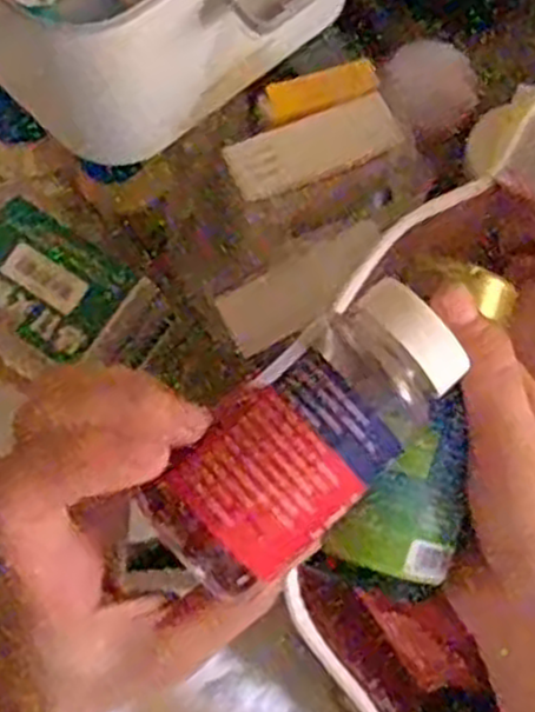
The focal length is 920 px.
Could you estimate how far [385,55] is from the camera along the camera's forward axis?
565 mm

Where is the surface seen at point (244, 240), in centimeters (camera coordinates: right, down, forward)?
(-1.2, -6.8, 53.3)

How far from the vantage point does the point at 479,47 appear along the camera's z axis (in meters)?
0.551

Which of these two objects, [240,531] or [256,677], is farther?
[256,677]

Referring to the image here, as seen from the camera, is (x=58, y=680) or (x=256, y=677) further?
(x=256, y=677)

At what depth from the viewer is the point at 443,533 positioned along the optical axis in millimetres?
311

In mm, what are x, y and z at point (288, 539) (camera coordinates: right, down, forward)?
(7, 53, 272)

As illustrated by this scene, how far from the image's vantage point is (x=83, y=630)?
29.1 centimetres

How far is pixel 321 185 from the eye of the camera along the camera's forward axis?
1.766 ft

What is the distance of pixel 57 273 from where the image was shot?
550mm

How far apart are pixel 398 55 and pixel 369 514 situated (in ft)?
1.166

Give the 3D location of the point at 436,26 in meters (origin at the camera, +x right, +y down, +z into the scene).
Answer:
(0.107, -0.209, 0.555)

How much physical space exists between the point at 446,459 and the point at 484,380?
0.032 metres

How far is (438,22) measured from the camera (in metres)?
0.554

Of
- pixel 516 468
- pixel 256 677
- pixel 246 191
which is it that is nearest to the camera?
pixel 516 468

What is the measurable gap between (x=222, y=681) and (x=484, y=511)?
0.192 meters

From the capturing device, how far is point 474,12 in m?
0.544

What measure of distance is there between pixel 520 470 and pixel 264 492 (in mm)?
88

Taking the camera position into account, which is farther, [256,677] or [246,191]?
[246,191]

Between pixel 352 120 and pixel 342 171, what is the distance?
32 millimetres

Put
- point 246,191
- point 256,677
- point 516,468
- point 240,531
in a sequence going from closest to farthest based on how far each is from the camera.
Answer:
point 240,531
point 516,468
point 256,677
point 246,191

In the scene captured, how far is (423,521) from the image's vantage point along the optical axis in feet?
1.010

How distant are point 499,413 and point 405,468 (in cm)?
3.7
